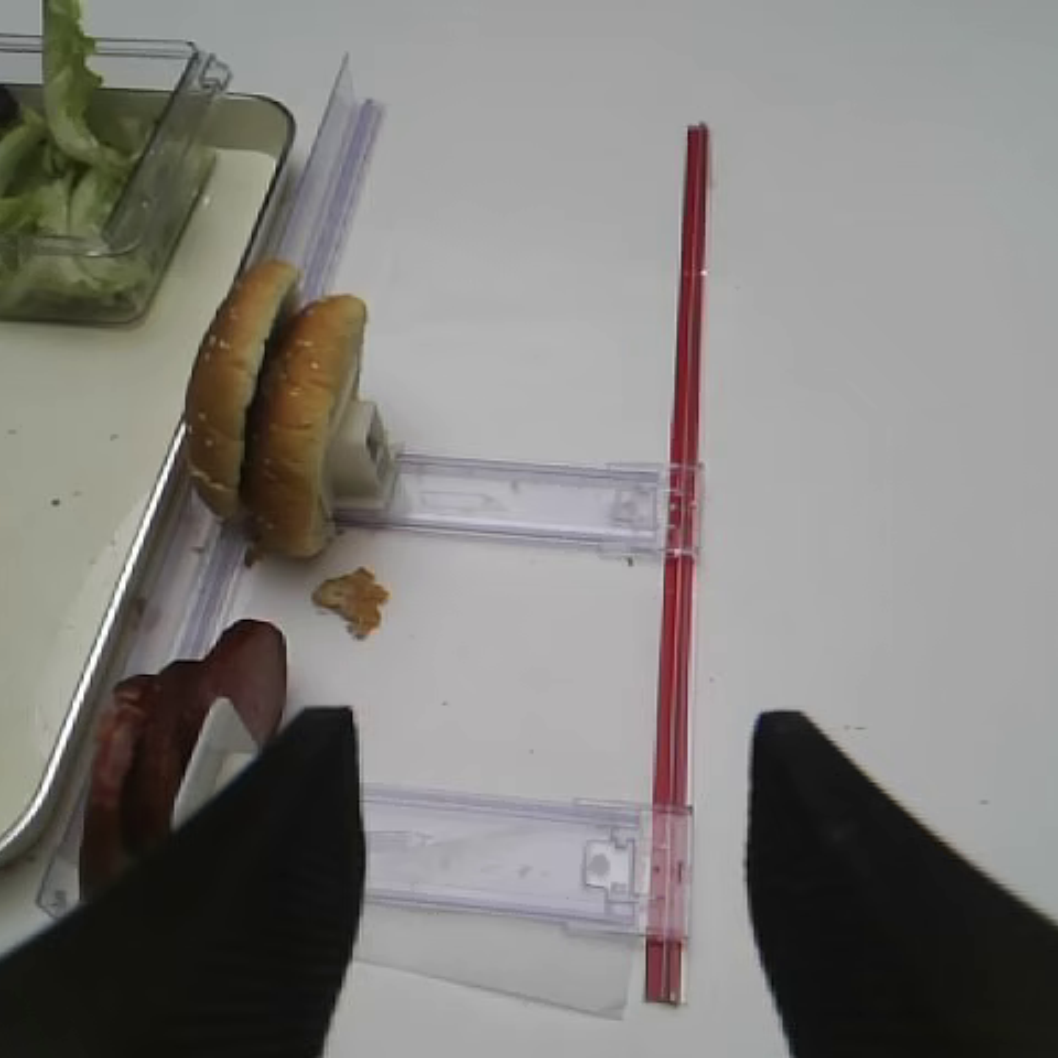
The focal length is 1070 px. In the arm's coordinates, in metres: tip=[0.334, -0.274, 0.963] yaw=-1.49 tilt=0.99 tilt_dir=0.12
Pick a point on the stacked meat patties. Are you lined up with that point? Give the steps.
Stacked meat patties: pixel (177, 739)
Where the gripper would land if it went straight down: below the image
Error right in the image: about -0.105 m
Error up in the image: about 0.067 m
Image right, in the arm's axes = (cos(yaw), sin(yaw)) = (cos(-1.49), sin(-1.49)) = (0.081, -0.997)
Image up, in the arm's axes = (-sin(yaw), cos(yaw)) = (0.997, 0.081)
Move = error right * image right + error up * image up = -0.105 * (0.081, -0.997) + 0.067 * (0.997, 0.081) = (0.058, 0.110) m
Target = tip + move = (0.334, -0.274) + (0.058, 0.110) = (0.392, -0.164) m
Length of the move = sqrt(0.058^2 + 0.110^2) = 0.124 m
Lined up (within 0.02 m)? 0.124 >= 0.02, so no
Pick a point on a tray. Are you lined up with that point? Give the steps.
Tray: pixel (67, 441)
Where the gripper would land if it went straight down: below the image
Error right in the image: about -0.195 m
Error up in the image: about 0.209 m
Image right, in the arm's axes = (cos(yaw), sin(yaw)) = (cos(-1.49), sin(-1.49)) = (0.081, -0.997)
Image up, in the arm's axes = (-sin(yaw), cos(yaw)) = (0.997, 0.081)
Move = error right * image right + error up * image up = -0.195 * (0.081, -0.997) + 0.209 * (0.997, 0.081) = (0.193, 0.211) m
Target = tip + move = (0.334, -0.274) + (0.193, 0.211) = (0.527, -0.063) m
Length of the move = sqrt(0.193^2 + 0.211^2) = 0.286 m
Lined up (within 0.02 m)? 0.286 >= 0.02, so no
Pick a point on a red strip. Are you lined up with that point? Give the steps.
Red strip: pixel (684, 552)
Where the gripper would land if it went straight down: below the image
Error right in the image: about 0.034 m
Error up in the image: about 0.158 m
Image right, in the arm's axes = (cos(yaw), sin(yaw)) = (cos(-1.49), sin(-1.49)) = (0.081, -0.997)
Image up, in the arm's axes = (-sin(yaw), cos(yaw)) = (0.997, 0.081)
Move = error right * image right + error up * image up = 0.034 * (0.081, -0.997) + 0.158 * (0.997, 0.081) = (0.160, -0.021) m
Target = tip + move = (0.334, -0.274) + (0.160, -0.021) = (0.494, -0.295) m
Length of the move = sqrt(0.160^2 + (-0.021)^2) = 0.161 m
Lined up (within 0.02 m)? 0.161 >= 0.02, so no
